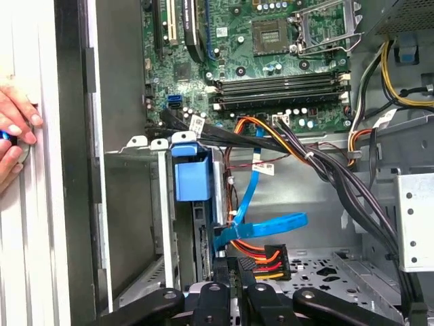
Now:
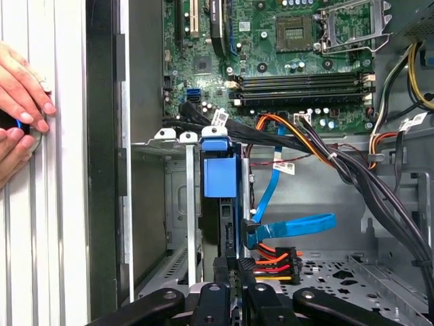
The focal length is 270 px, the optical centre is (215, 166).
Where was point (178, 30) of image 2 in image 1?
[157, 39]
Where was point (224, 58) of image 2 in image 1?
[203, 63]
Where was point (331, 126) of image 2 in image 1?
[310, 126]
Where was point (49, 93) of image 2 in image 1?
[36, 105]
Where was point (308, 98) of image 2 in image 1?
[286, 99]
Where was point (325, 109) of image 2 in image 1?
[303, 109]
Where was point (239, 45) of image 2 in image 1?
[216, 50]
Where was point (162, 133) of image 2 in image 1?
[134, 141]
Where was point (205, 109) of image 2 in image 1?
[186, 115]
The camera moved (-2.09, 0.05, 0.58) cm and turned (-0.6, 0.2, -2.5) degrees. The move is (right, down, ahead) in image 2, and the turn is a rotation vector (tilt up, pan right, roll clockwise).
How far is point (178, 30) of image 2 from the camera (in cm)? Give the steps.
Match in image 1: (157, 39)
Lens distortion: small
Without the rotation = (157, 39) rotated by (0.6, -0.2, 2.5) degrees = (161, 33)
Shift in x = 161 − 178 = -17 px
Pixels from centre = 161 − 215 = -54 px
Depth = (focal length × move right − pixels from centre × move ahead) ÷ shift = (270 × (-2.09) − (-54) × 0.58) ÷ (-17) = (-564.3 − (-31.32)) ÷ (-17) = -532.98 ÷ (-17) = 31.4 cm
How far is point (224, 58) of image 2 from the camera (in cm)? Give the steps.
Match in image 1: (203, 63)
Lens distortion: small
Without the rotation = (203, 63) rotated by (0.6, -0.2, 2.5) degrees = (207, 59)
Shift in x = 207 − 224 = -17 px
Pixels from centre = 207 − 215 = -8 px
Depth = (focal length × move right − pixels from centre × move ahead) ÷ shift = (270 × (-2.09) − (-8) × 0.58) ÷ (-17) = (-564.3 − (-4.64)) ÷ (-17) = -559.66 ÷ (-17) = 32.9 cm
